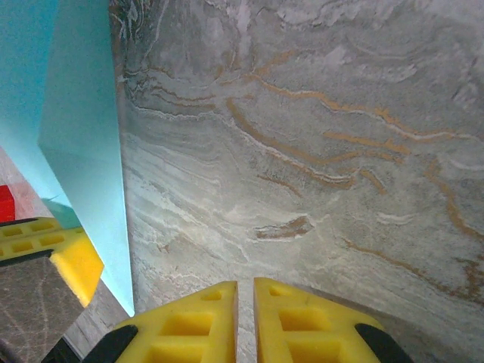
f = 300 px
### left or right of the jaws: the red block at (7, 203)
left

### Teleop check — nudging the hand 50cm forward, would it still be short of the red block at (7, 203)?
no

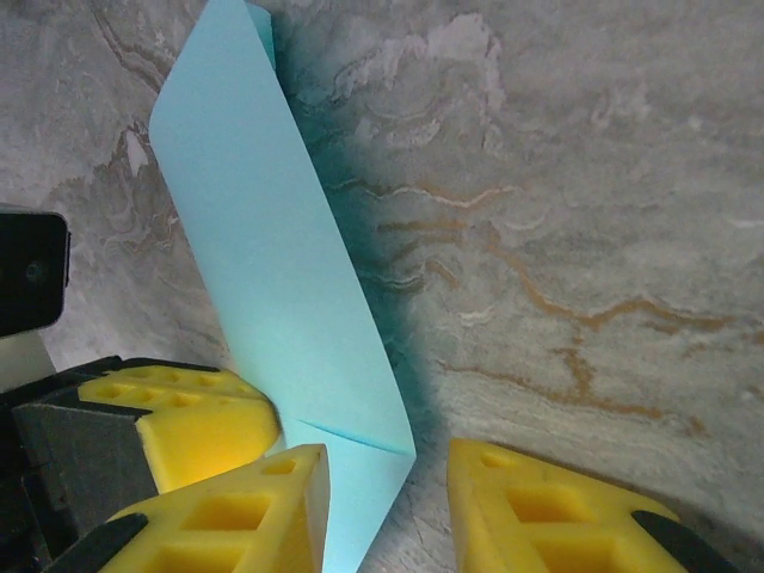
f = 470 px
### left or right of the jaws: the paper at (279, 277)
left

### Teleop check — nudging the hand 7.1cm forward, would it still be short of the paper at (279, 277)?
no

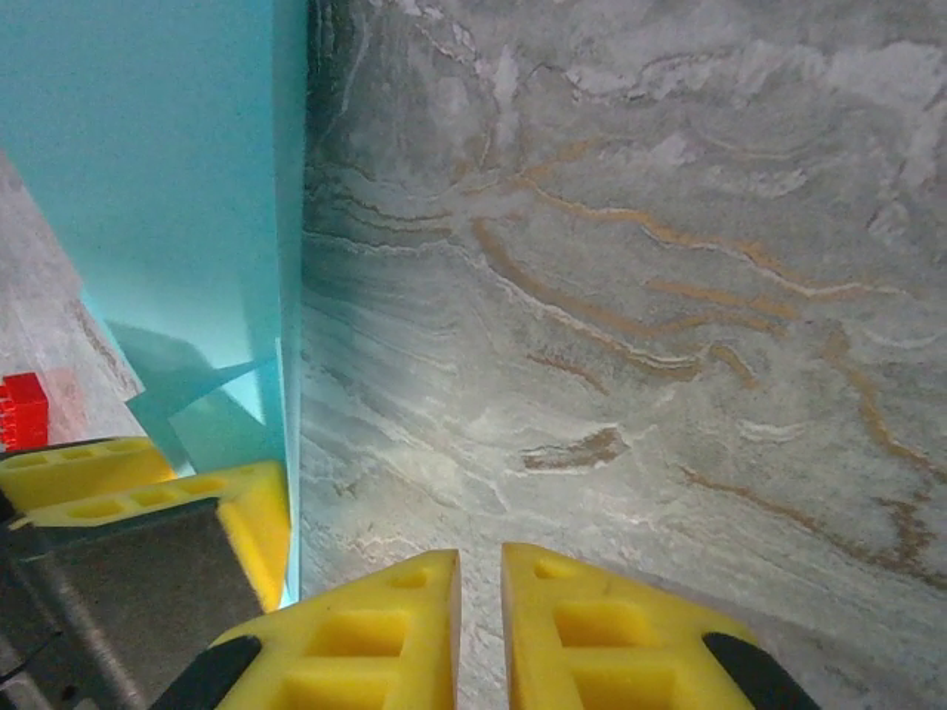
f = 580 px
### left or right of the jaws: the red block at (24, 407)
left

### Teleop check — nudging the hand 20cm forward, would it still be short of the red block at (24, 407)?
yes

